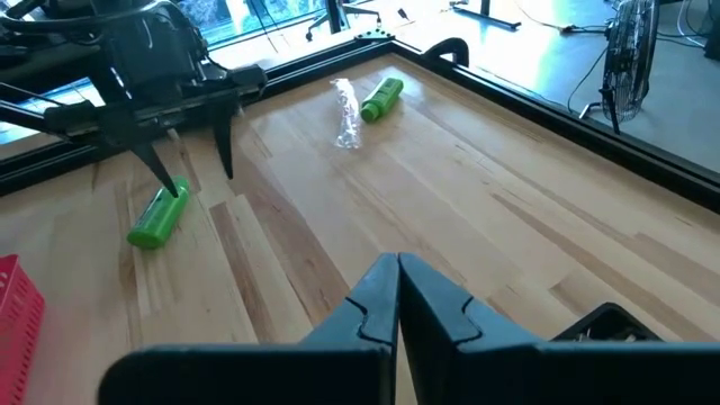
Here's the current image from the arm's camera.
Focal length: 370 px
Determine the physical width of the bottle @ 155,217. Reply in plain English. 3.9 cm wide.
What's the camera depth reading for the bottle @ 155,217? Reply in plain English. It's about 39.3 cm away.
